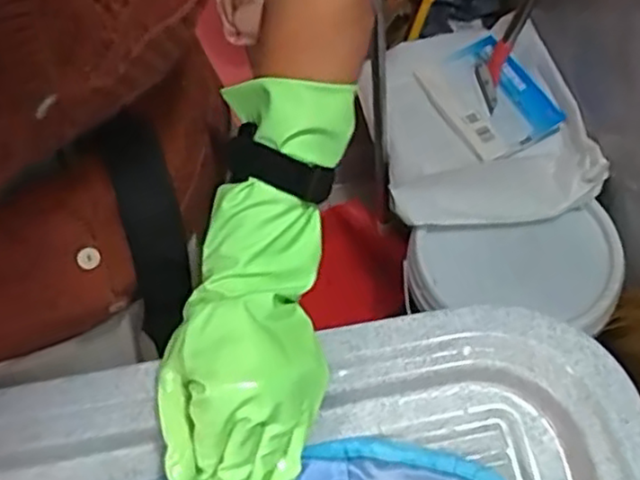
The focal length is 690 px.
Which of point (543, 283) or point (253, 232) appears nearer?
point (253, 232)

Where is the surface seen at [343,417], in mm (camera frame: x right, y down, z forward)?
(16, 114, 439)

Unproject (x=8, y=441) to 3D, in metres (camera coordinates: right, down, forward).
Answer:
(-0.183, 0.120, 0.421)

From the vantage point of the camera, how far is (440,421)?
0.433 m

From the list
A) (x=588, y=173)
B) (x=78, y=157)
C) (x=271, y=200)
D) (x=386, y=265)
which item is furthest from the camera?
(x=386, y=265)

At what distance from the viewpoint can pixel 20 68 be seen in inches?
9.26

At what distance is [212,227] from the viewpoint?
0.416 meters

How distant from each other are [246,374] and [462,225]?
64.9cm

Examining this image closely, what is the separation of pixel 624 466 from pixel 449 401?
11.1 cm

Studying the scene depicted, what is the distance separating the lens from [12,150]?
0.256m

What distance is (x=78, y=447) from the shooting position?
0.431 m

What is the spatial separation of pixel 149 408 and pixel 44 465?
0.077 meters

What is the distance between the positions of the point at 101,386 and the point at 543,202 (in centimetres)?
73.5

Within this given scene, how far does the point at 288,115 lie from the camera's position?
1.288ft

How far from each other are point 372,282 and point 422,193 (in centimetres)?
30.5

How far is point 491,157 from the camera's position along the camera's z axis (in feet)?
3.464

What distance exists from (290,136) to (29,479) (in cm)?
26.3

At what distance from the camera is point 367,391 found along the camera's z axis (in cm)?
43.1

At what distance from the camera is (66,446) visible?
1.406 ft

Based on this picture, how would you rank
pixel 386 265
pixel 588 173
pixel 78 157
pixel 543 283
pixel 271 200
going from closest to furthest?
pixel 78 157
pixel 271 200
pixel 543 283
pixel 588 173
pixel 386 265

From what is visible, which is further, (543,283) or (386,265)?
(386,265)

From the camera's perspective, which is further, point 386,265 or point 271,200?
point 386,265

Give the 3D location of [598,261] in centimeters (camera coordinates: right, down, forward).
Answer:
(39.0, 3.0, 92.8)
